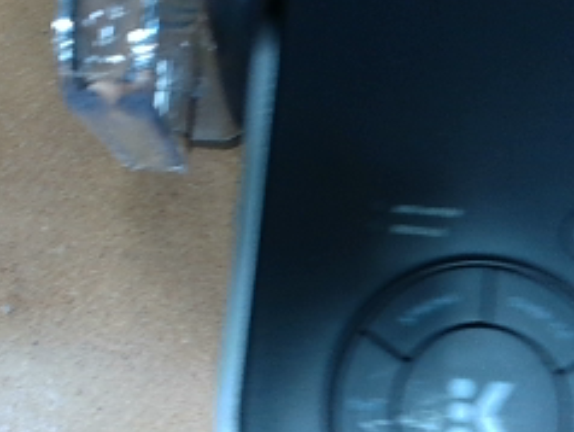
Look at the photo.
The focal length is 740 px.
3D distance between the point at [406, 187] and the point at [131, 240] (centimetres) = 32.7
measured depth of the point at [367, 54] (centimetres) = 17.8
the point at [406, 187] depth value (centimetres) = 17.5
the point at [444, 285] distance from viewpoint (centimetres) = 17.3
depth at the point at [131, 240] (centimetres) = 47.5
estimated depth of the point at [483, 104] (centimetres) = 17.8
